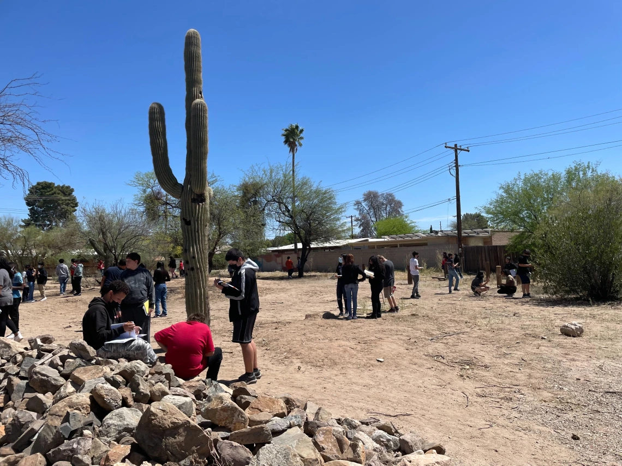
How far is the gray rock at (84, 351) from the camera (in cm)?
444.9
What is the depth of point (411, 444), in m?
3.879
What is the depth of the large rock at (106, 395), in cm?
352.5
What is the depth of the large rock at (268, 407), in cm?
389.1
